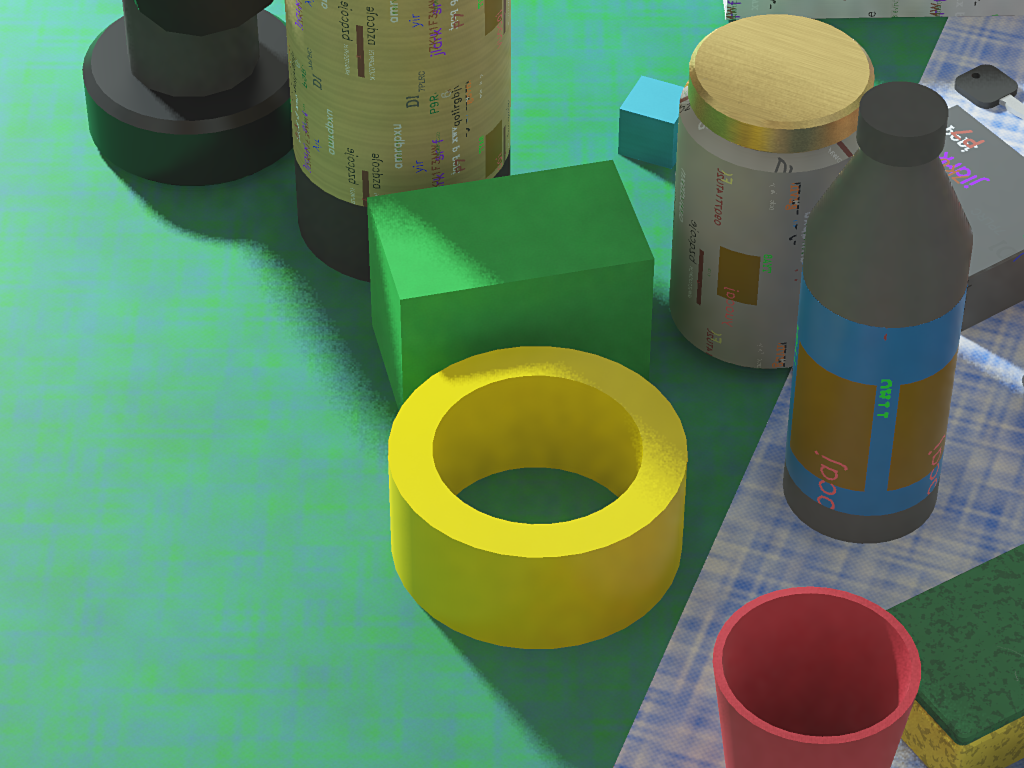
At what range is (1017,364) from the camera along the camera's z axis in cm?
120.0

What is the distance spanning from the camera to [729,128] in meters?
1.119

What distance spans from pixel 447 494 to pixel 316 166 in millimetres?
188

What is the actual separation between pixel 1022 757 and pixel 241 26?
447 millimetres

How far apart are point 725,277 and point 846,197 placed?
5.02 inches

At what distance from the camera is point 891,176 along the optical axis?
103.0 centimetres

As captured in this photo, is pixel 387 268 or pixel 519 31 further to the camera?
pixel 519 31

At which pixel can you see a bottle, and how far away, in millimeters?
[878,327], 1055 millimeters

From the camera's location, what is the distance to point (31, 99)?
1.320m

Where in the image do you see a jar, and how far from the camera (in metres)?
(757, 177), 1.125 metres

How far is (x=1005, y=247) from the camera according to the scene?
1.207m

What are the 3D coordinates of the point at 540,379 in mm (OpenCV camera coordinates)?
(11, -2, 1127)

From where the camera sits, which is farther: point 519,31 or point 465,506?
point 519,31

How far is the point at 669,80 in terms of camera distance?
4.367 feet

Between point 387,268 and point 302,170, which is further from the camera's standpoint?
point 302,170

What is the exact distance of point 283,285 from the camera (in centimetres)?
123.3

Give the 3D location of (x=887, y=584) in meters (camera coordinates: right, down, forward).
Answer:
(0.137, 0.073, 1.115)

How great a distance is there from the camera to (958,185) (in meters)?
1.234

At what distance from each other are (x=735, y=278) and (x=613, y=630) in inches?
5.99
